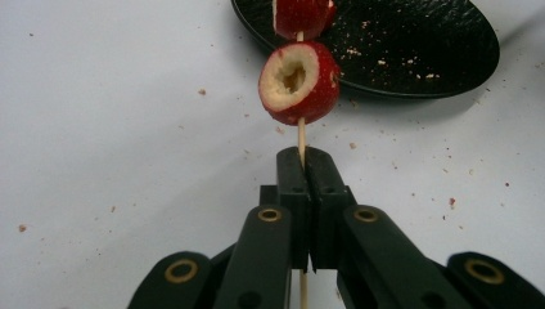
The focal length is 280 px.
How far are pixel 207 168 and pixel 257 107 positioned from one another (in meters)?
0.052

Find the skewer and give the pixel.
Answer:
(300, 138)

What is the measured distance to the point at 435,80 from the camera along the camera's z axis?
180 mm

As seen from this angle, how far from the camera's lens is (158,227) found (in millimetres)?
123

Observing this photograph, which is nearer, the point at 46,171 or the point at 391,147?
the point at 46,171

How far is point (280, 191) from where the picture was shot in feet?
0.256

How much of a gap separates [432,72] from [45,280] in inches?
9.37

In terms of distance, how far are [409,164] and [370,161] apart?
0.077 feet

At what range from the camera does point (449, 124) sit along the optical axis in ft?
0.606

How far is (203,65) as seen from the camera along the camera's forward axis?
0.186 meters

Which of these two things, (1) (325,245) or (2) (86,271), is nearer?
(1) (325,245)

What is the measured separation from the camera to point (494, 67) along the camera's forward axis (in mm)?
189

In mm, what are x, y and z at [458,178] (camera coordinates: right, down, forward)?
(108, 14, 160)

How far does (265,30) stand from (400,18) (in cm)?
13.2

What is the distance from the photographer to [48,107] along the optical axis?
15.1 centimetres

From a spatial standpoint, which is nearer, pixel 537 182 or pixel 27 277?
pixel 27 277

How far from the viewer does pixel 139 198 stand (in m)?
0.129

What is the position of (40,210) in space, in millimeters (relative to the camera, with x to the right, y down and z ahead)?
(-101, 25, 121)
